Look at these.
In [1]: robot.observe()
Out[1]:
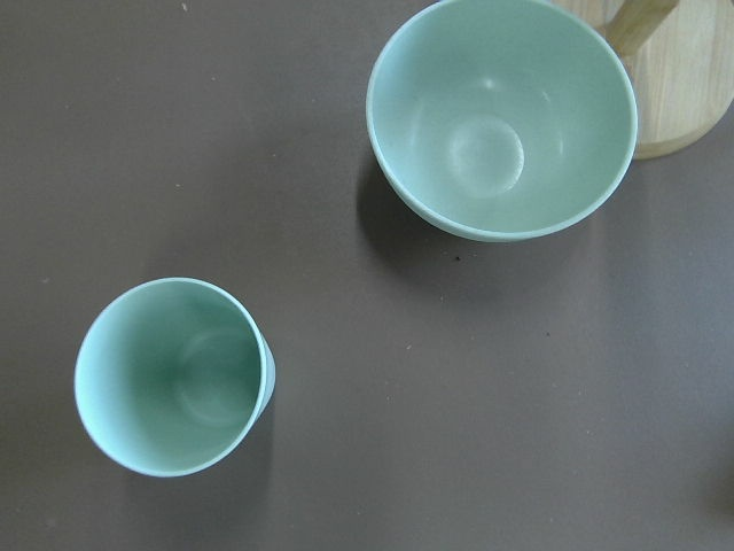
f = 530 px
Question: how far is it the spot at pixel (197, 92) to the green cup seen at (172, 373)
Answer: Approximately 16.8 cm

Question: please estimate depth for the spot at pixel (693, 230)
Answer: Approximately 30.8 cm

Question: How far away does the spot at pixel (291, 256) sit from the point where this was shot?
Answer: Approximately 30.3 cm

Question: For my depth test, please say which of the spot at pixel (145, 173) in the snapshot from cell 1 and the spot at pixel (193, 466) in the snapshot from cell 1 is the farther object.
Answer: The spot at pixel (145, 173) in the snapshot from cell 1

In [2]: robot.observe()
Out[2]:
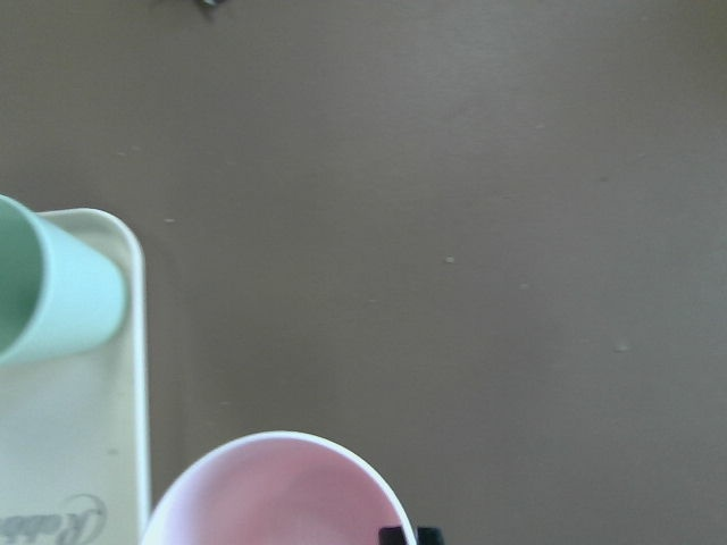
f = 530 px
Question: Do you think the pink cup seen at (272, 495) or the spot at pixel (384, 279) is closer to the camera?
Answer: The pink cup seen at (272, 495)

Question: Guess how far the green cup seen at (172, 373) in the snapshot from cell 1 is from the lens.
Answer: Approximately 28.2 cm

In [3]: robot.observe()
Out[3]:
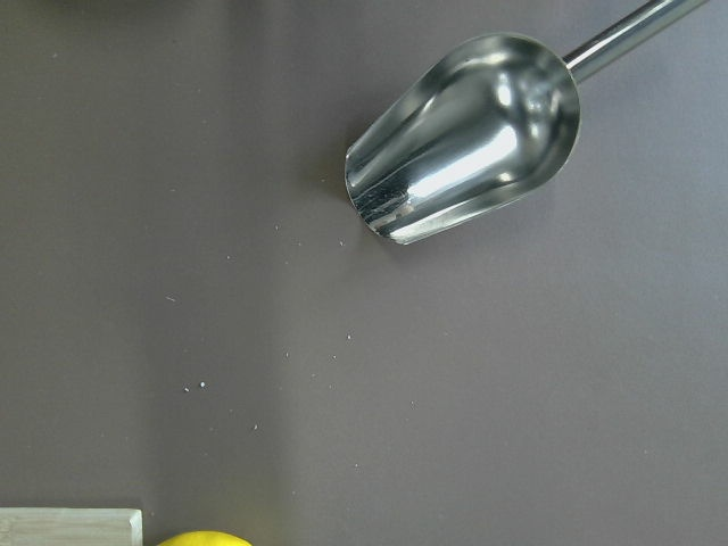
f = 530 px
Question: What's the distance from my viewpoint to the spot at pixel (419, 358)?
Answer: Approximately 35.3 cm

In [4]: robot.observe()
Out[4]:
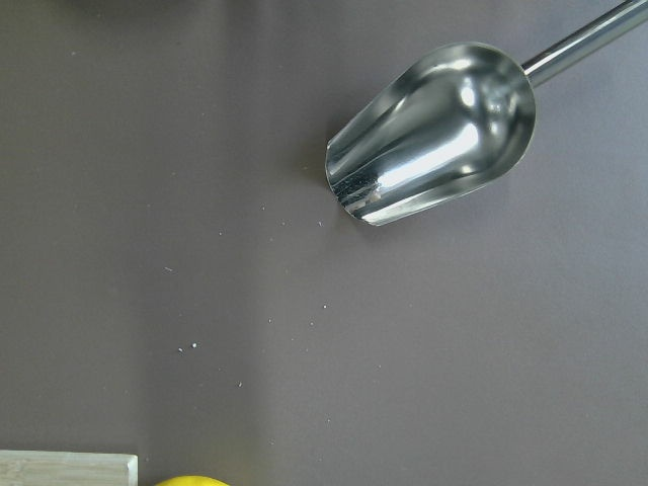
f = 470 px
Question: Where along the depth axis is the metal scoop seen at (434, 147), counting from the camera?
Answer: Approximately 32.6 cm

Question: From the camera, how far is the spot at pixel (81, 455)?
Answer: Approximately 35.0 cm

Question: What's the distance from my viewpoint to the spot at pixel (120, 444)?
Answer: Approximately 35.3 cm

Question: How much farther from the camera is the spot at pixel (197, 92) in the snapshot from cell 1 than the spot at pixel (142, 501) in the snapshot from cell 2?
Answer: 4.9 cm

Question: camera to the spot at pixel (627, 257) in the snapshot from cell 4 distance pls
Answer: Approximately 35.6 cm

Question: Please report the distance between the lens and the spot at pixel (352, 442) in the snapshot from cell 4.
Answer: Approximately 35.5 cm

